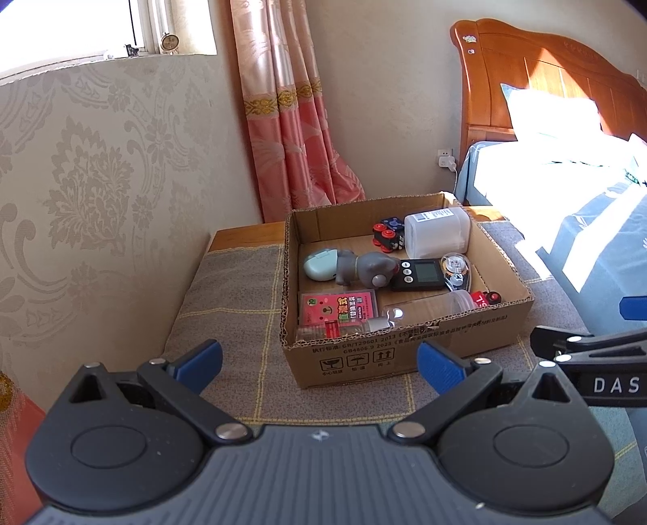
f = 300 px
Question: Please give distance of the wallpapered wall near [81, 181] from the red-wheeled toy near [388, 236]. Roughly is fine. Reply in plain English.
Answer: The vector from the wallpapered wall near [81, 181] to the red-wheeled toy near [388, 236] has a length of 39 centimetres.

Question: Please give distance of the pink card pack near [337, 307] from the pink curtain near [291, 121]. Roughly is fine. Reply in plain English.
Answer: The vector from the pink card pack near [337, 307] to the pink curtain near [291, 121] has a length of 70 centimetres.

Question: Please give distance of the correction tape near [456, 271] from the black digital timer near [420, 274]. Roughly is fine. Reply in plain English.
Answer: The vector from the correction tape near [456, 271] to the black digital timer near [420, 274] has a length of 5 centimetres.

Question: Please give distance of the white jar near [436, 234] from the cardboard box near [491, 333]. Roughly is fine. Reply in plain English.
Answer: The vector from the white jar near [436, 234] to the cardboard box near [491, 333] has a length of 16 centimetres.

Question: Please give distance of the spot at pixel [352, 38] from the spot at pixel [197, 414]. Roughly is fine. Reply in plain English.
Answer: The vector from the spot at pixel [352, 38] to the spot at pixel [197, 414] has a length of 150 centimetres.

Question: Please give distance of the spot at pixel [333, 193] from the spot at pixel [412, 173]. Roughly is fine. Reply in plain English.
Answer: The vector from the spot at pixel [333, 193] to the spot at pixel [412, 173] has a length of 56 centimetres.

